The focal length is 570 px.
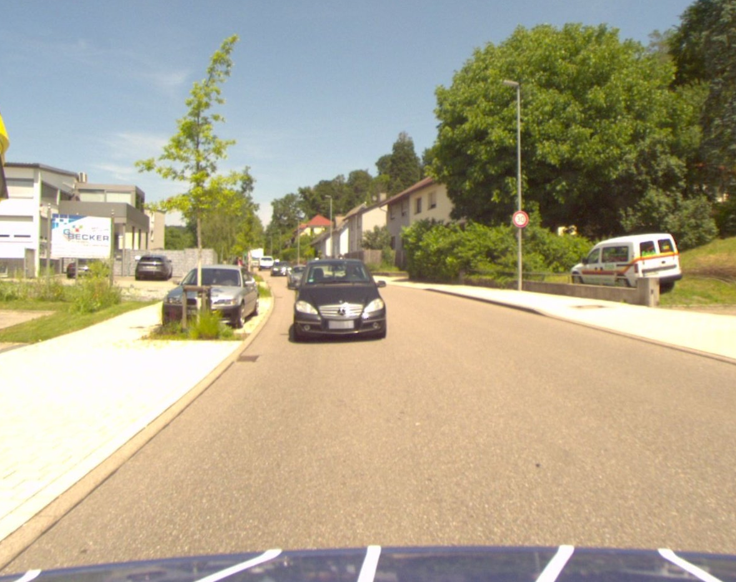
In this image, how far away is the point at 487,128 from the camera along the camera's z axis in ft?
93.8

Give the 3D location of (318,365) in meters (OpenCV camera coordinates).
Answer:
(-0.77, 1.17, 9.15)

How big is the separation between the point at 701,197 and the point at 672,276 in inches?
418

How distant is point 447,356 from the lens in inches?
379

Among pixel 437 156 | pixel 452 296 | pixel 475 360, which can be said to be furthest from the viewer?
pixel 437 156

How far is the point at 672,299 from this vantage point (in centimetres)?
1637

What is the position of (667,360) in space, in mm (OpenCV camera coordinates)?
(4697, 1064, 8885)

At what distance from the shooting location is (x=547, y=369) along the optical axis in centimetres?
830

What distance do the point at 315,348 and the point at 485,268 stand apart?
648 inches

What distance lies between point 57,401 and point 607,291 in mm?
14450

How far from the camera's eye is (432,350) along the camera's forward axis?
10.2m

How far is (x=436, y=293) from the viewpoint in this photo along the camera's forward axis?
79.9 feet

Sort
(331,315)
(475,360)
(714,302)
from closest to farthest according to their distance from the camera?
(475,360), (331,315), (714,302)

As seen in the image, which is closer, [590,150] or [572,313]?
[572,313]

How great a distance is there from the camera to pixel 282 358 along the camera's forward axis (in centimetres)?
983

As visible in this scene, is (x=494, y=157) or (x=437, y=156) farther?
(x=437, y=156)

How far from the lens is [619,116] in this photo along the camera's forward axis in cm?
2680

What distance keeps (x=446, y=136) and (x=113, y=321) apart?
2434cm

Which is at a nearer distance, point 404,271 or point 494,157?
point 494,157

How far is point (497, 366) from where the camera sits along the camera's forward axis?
8.71 meters

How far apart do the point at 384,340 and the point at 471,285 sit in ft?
52.5

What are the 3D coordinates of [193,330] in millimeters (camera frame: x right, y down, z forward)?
(-3346, 745, 11039)

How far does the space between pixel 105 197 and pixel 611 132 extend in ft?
112
